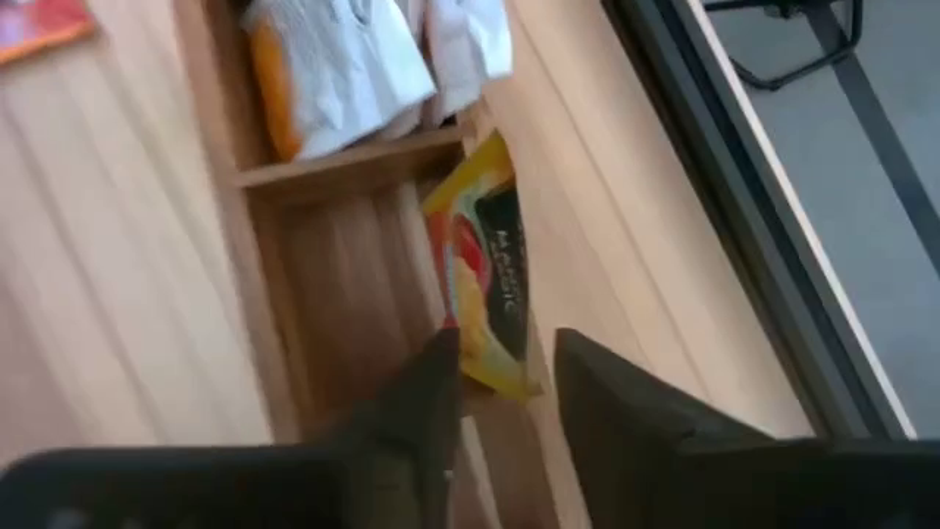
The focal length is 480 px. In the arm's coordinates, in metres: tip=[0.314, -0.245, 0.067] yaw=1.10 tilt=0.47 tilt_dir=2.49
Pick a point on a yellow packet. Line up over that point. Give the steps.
Yellow packet: pixel (485, 287)
Going straight down, the gripper lands at: (506, 346)
Offset right in the image ≈ -0.004 m
Offset up in the image ≈ 0.015 m
Image right, in the arm's axes = (cos(yaw), sin(yaw)) = (cos(1.10), sin(1.10)) = (0.454, 0.891)
Image up, in the arm's axes = (-sin(yaw), cos(yaw)) = (-0.891, 0.454)
Move = offset right × image right + offset up × image up = -0.004 × (0.454, 0.891) + 0.015 × (-0.891, 0.454) = (-0.015, 0.003) m
Target = tip + move = (0.314, -0.245) + (-0.015, 0.003) = (0.299, -0.242) m
Distance to move = √((-0.015)² + 0.003²) = 0.015 m
Lined up already (within 0.02 m)? 0.015 < 0.02, so yes
